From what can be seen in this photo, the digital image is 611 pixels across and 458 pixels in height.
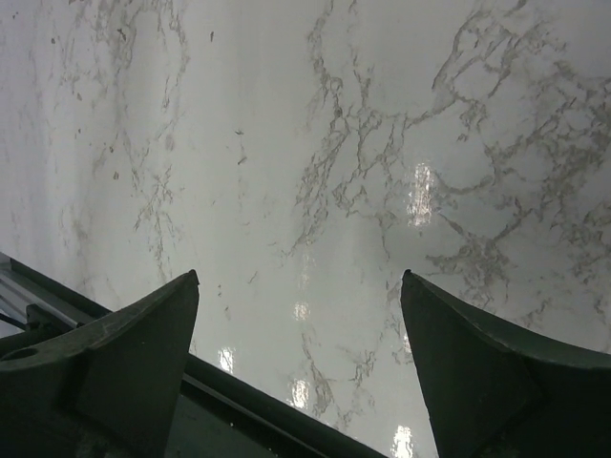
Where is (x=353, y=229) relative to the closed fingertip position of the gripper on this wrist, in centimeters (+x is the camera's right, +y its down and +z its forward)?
(2.8, -2.1, 4.9)

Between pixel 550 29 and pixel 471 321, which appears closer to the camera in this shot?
pixel 471 321

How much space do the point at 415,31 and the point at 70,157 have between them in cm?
38.9

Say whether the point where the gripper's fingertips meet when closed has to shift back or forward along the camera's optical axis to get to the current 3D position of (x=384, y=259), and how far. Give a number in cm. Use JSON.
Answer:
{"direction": "forward", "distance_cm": 4.0}

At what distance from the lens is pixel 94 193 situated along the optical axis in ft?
1.244

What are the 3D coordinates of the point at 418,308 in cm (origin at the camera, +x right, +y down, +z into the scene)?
(3.9, 2.7, 12.6)

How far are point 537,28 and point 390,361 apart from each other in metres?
0.160

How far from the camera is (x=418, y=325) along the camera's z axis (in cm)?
12.7

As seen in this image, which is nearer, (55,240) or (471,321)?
(471,321)

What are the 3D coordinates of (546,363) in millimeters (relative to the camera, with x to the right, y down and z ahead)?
(40, 22, 62)

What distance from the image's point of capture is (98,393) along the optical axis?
76 millimetres

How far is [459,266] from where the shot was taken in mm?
166

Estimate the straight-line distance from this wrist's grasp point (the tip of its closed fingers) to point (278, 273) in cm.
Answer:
8.7

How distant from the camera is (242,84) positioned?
0.236m

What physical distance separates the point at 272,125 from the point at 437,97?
0.098m

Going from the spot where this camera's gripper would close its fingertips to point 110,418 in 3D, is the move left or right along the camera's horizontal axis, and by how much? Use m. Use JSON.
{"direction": "left", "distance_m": 0.041}

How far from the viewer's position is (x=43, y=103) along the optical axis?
0.435 metres

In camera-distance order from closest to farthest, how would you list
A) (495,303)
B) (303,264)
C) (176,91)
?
(495,303) < (303,264) < (176,91)

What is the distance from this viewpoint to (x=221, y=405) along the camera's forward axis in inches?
11.38

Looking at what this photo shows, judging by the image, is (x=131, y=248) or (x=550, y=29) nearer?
(x=550, y=29)

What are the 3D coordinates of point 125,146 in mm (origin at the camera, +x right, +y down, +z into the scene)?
(-159, -74, 331)

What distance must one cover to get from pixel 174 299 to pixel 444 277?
11.8cm

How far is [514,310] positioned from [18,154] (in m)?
0.612

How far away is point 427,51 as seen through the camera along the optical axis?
164 millimetres

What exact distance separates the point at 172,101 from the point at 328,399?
9.34 inches

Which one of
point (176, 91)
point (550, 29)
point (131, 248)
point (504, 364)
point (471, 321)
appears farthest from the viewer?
point (131, 248)

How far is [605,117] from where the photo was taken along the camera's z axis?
130 millimetres
